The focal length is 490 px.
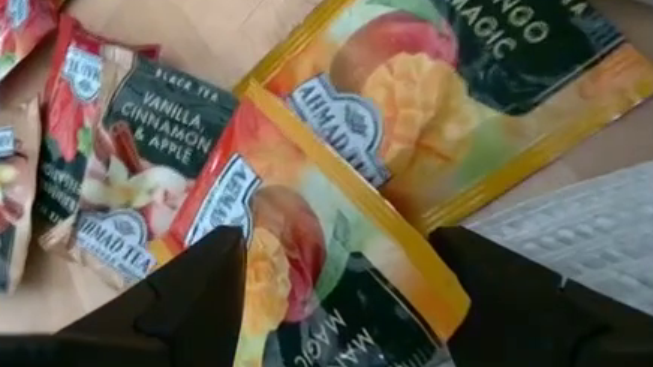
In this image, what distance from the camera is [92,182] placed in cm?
15.5

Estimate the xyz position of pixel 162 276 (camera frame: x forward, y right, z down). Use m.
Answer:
(0.075, -0.026, 0.014)

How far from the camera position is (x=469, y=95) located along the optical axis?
0.108 meters

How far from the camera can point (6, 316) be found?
18.8cm

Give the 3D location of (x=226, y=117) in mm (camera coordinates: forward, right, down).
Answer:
(142, -30, -20)

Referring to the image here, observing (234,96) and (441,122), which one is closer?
(441,122)

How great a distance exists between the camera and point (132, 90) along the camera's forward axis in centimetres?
15.5

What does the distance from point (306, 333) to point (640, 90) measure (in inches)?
3.34

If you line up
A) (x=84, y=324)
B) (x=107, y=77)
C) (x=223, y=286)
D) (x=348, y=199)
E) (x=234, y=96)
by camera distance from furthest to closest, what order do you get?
(x=107, y=77) → (x=234, y=96) → (x=348, y=199) → (x=223, y=286) → (x=84, y=324)

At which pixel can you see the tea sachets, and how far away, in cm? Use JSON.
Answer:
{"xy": [258, 182], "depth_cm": 11.9}

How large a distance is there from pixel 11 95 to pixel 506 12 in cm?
20.5

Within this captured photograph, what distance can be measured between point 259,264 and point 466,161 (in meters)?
0.053

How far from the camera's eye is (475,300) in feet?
0.286

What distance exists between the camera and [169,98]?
151 millimetres

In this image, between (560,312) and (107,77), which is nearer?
(560,312)

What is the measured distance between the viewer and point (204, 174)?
0.426 ft

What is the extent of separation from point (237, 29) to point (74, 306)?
0.371 feet

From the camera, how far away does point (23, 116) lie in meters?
0.186
